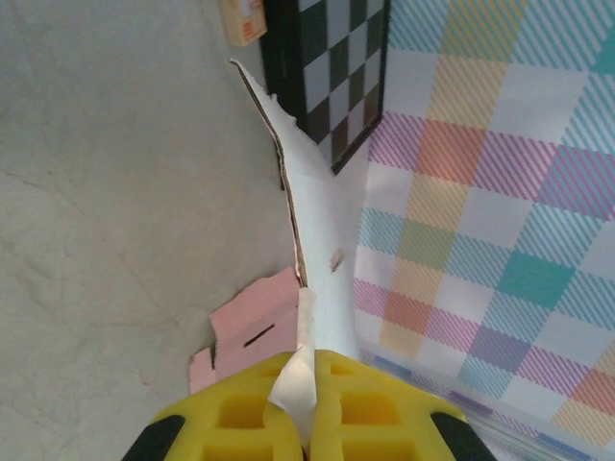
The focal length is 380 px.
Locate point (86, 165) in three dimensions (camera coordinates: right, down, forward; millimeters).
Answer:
(-120, -37, 209)

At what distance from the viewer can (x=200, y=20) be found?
9.61 inches

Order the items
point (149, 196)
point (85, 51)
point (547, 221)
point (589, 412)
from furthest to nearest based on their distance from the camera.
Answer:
point (589, 412) → point (547, 221) → point (149, 196) → point (85, 51)

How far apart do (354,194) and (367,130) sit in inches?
6.85

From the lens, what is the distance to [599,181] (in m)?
0.480

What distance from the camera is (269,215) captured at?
0.403 meters

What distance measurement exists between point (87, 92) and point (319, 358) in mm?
190

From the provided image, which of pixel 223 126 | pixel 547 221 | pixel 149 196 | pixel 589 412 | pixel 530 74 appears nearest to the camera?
pixel 149 196

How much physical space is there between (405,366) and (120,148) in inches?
31.75

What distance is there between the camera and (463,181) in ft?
1.874

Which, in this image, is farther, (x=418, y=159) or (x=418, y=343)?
(x=418, y=343)

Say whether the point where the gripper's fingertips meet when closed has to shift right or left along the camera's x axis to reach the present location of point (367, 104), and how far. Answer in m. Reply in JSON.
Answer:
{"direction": "right", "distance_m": 0.075}

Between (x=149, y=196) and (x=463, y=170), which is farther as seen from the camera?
(x=463, y=170)

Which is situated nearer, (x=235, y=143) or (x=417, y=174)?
(x=235, y=143)

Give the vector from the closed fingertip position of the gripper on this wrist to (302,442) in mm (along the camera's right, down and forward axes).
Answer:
(-1, -1, -31)

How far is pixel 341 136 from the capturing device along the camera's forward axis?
1.314 ft

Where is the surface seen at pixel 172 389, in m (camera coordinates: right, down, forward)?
(-0.120, 0.147, 0.348)

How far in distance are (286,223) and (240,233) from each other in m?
0.091

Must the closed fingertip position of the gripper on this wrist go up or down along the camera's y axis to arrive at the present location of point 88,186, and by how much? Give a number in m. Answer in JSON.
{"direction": "up", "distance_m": 0.061}

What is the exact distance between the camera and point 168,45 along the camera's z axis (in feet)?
0.751

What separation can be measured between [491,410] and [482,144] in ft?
1.936

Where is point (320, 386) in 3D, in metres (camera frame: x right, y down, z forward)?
(0.004, 0.030, 0.073)

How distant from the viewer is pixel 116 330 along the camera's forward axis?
10.47 inches

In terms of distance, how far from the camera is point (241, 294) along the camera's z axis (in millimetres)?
399

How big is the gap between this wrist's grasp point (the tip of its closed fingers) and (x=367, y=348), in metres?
0.849

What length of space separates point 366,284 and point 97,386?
586 millimetres

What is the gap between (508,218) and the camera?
56.5 centimetres
